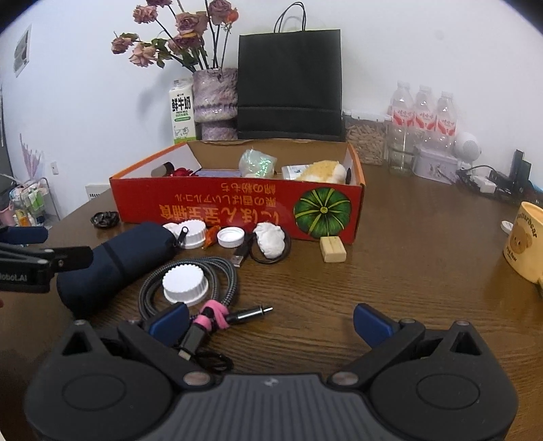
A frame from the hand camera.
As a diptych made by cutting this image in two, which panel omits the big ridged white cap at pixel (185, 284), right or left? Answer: right
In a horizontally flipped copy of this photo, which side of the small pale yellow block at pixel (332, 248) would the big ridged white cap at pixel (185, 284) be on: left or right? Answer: right
